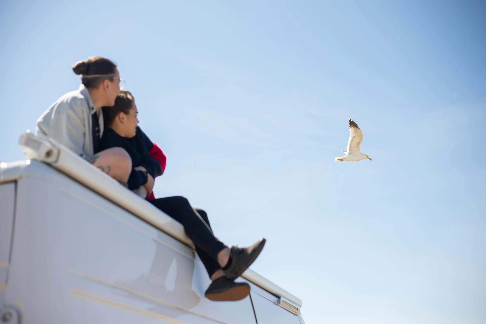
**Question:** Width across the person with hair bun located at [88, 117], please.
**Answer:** 1.5 feet

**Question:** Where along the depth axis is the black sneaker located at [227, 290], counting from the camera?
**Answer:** 11.4 feet

